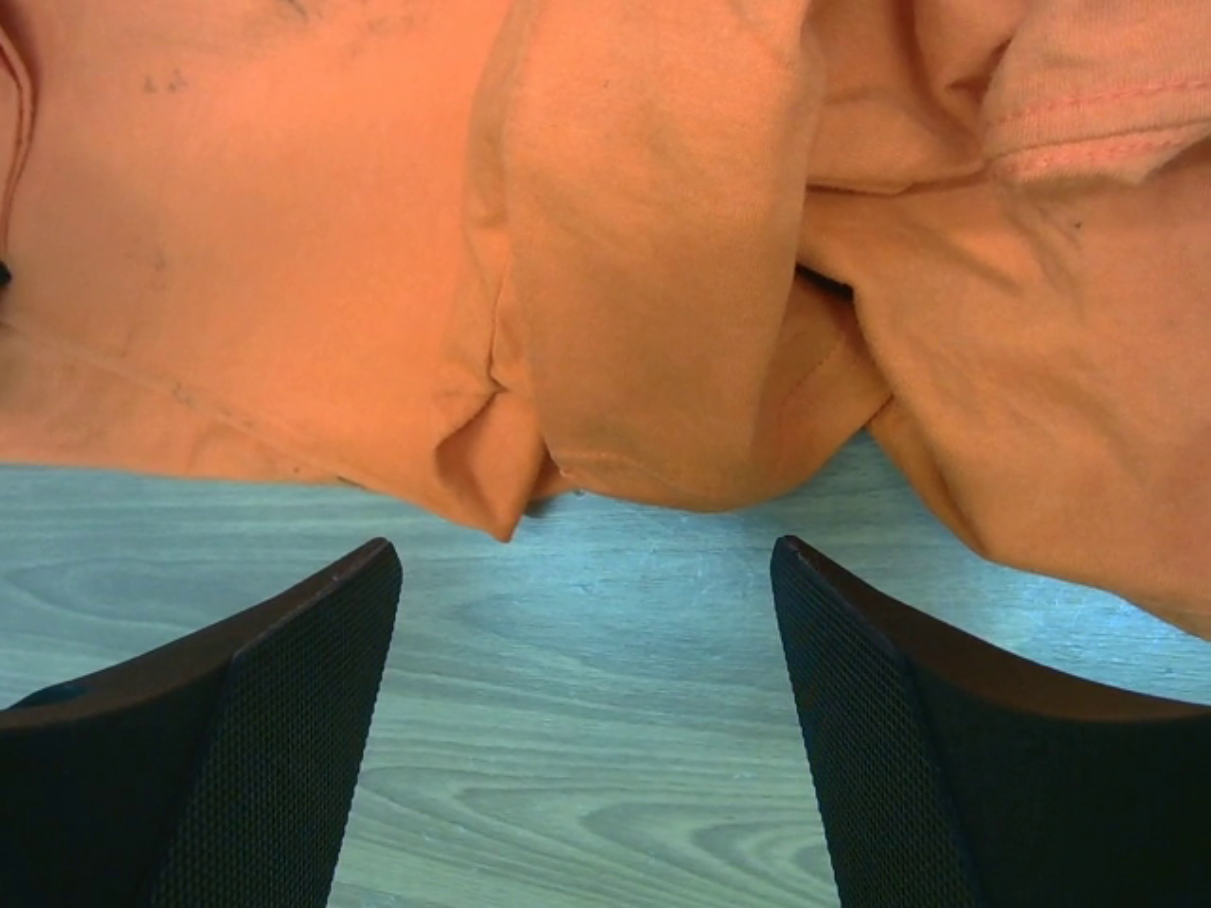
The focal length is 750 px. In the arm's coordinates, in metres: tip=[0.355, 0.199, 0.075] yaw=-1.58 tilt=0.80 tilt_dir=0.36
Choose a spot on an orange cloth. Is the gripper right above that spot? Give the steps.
Orange cloth: at (430, 254)
Where the gripper would land: (645, 513)
Offset right in the picture ≈ -0.069 m
Offset up in the picture ≈ 0.069 m
Picture right, in the arm's axes = (cos(yaw), sin(yaw)) = (cos(-1.58), sin(-1.58)) = (-0.009, -1.000)
Picture up, in the arm's axes = (-sin(yaw), cos(yaw)) = (1.000, -0.009)
Move = offset right * picture right + offset up * picture up = -0.069 * (-0.009, -1.000) + 0.069 * (1.000, -0.009) = (0.070, 0.068) m
New position = tip + move = (0.355, 0.199) + (0.070, 0.068) = (0.425, 0.267) m
Distance to move = sqrt(0.070^2 + 0.068^2) = 0.098 m
Lined up (within 0.02 m)? 0.098 >= 0.02, so no
